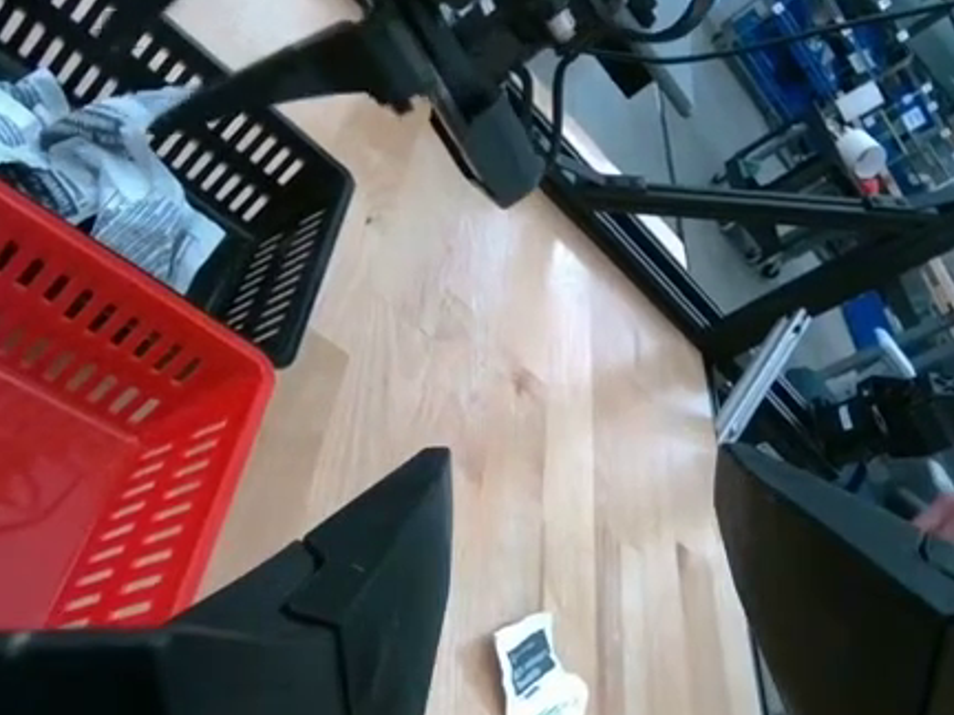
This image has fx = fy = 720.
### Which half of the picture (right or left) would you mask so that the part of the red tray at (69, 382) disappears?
Left

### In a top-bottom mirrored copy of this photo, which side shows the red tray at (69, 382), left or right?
Left

